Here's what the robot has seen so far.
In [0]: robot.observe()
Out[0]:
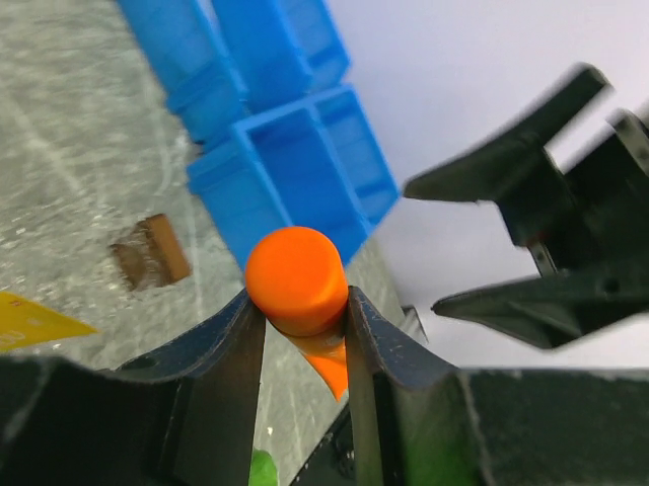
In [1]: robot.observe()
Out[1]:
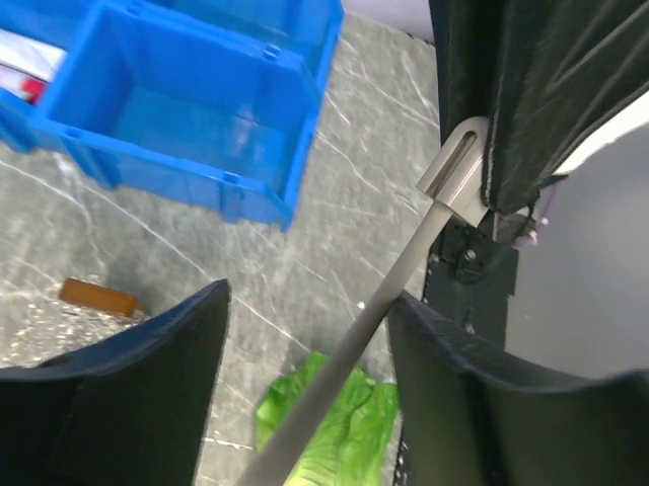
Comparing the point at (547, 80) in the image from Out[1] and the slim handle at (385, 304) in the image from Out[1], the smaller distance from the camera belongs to the point at (547, 80) in the image from Out[1].
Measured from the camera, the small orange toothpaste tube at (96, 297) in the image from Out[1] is 32.7 cm away.
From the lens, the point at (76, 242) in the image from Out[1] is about 41.2 cm away.
